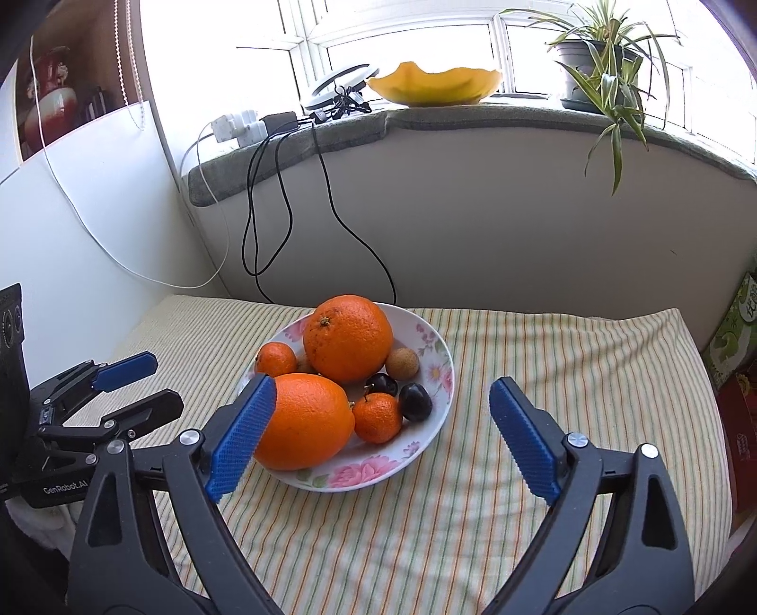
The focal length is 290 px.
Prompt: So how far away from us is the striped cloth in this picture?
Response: Maybe 9.3 inches.

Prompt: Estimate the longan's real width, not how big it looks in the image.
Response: Something like 1.0 inches.

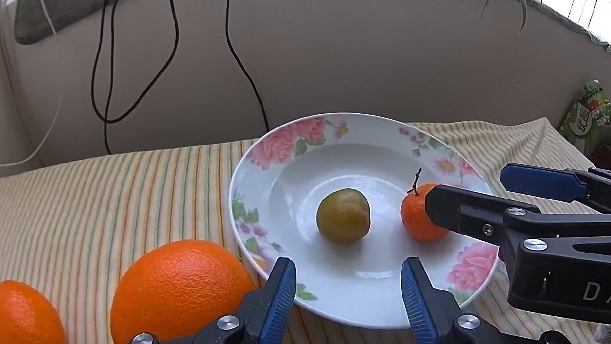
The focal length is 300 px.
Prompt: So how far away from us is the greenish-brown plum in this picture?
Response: Maybe 6.8 inches.

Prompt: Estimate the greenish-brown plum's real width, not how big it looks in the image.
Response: Something like 1.3 inches.

